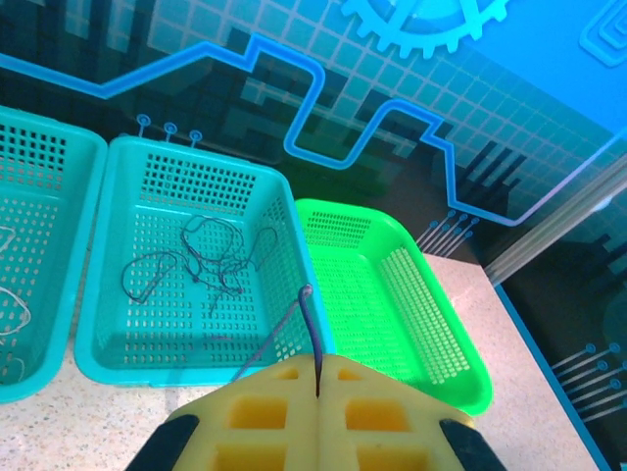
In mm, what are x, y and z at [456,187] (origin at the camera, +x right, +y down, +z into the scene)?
(283, -93, 754)

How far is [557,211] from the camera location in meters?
0.856

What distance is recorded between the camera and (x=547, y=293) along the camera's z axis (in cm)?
87.4

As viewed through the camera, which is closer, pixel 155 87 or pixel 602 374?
pixel 155 87

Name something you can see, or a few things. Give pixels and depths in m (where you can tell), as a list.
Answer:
- teal basket (196, 177): 0.587 m
- green basket (392, 294): 0.702 m
- purplish cable (312, 324)

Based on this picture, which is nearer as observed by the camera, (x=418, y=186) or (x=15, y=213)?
(x=15, y=213)

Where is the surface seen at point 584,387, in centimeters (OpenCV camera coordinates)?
(55.3, 31.0, 77.0)

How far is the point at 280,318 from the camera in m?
0.512

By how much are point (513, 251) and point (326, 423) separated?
100.1cm

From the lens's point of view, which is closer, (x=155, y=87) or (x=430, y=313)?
(x=155, y=87)

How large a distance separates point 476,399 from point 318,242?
1.149 feet

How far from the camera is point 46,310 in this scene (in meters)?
0.391

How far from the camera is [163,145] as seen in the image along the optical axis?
1.796 feet

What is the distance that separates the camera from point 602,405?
0.739 m

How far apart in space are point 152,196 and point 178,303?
183mm

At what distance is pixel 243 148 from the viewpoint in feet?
1.972

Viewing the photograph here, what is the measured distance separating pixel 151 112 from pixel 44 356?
351 mm

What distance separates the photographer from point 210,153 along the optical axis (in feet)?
1.904
